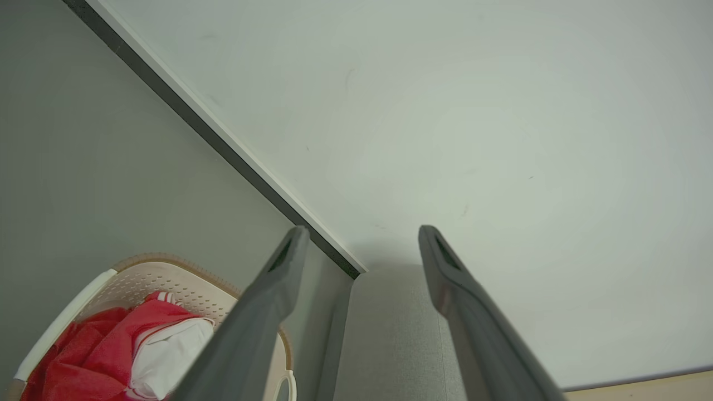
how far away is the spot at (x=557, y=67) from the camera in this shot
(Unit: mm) 478 mm
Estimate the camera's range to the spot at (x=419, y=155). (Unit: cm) 62.5 cm
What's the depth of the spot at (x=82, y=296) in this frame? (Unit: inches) 9.7 in
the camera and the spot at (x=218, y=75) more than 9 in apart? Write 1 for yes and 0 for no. 1
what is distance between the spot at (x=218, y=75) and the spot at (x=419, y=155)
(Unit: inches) 18.3 in
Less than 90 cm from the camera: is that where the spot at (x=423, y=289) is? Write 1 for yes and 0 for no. 1
